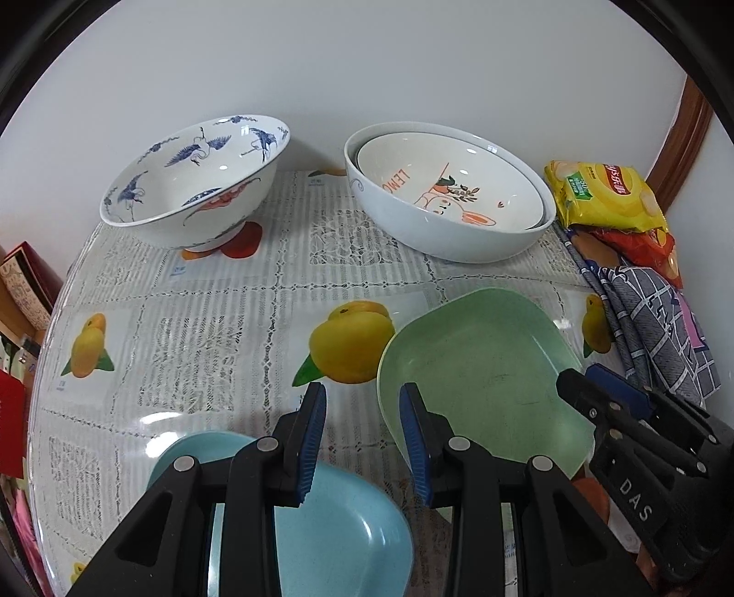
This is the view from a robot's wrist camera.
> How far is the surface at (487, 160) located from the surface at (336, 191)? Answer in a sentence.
In the real scene, the surface at (487, 160) and the surface at (336, 191) are separated by 6.9 in, point to point.
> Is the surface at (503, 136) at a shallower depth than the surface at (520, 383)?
No.
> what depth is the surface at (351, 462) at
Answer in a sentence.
From the viewpoint of this photo, the surface at (351, 462) is 6.0 in away.
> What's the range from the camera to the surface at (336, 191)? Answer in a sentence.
The depth of the surface at (336, 191) is 11.1 in.
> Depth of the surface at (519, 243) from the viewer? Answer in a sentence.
In this image, the depth of the surface at (519, 243) is roughly 7.1 in.
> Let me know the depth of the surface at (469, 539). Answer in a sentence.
Measured from the camera, the surface at (469, 539) is 1.7 in away.
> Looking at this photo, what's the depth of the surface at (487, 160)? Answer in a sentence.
The distance from the camera to the surface at (487, 160) is 10.1 in.
